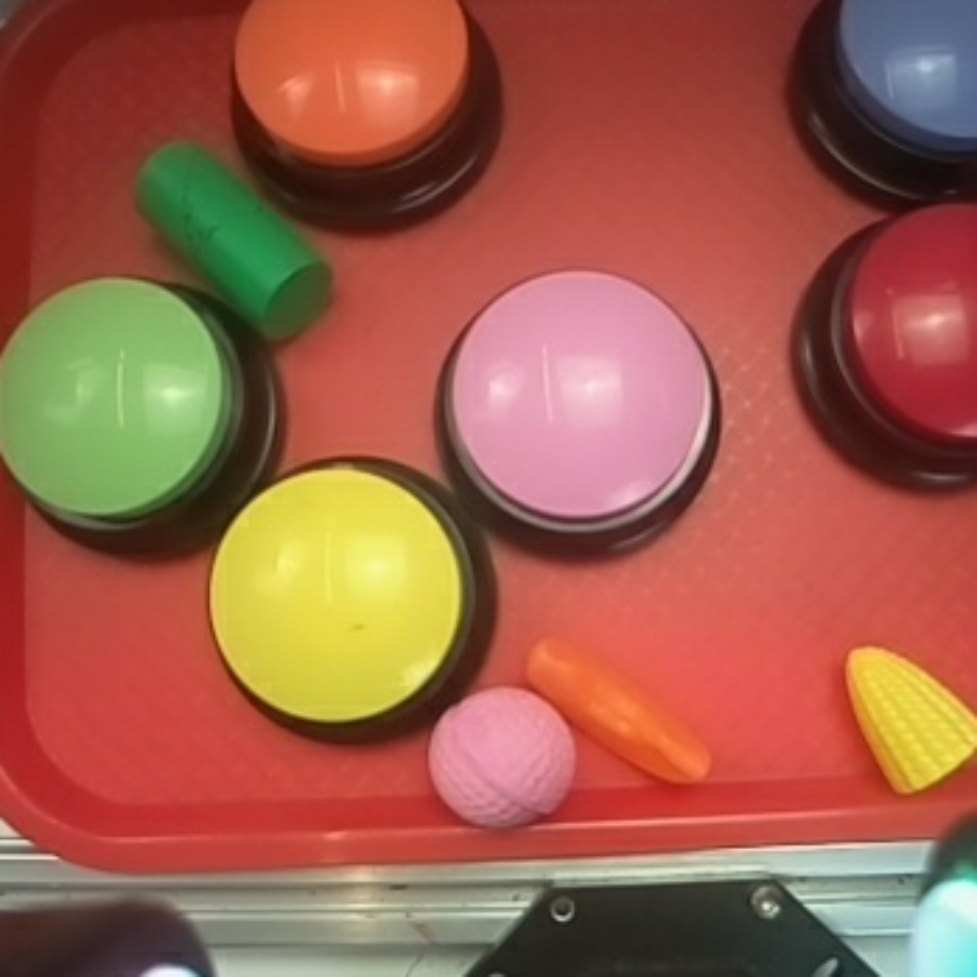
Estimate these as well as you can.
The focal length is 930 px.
distance from camera to the red button at pixel column 961, row 326 - 0.26 m
the orange carrot-shaped toy at pixel column 622, row 712 measured width - 0.02 m
estimated 3D distance, the green button at pixel column 121, row 398 to the pink dimpled ball at pixel column 502, row 760 - 0.14 m
the orange button at pixel column 356, row 57–the orange carrot-shaped toy at pixel column 622, row 712 distance - 0.20 m
the blue button at pixel column 944, row 51 distance from lens - 0.26 m
the orange carrot-shaped toy at pixel column 622, row 712 length estimate - 0.06 m
the yellow corn toy at pixel column 914, row 718 width, estimated - 0.03 m
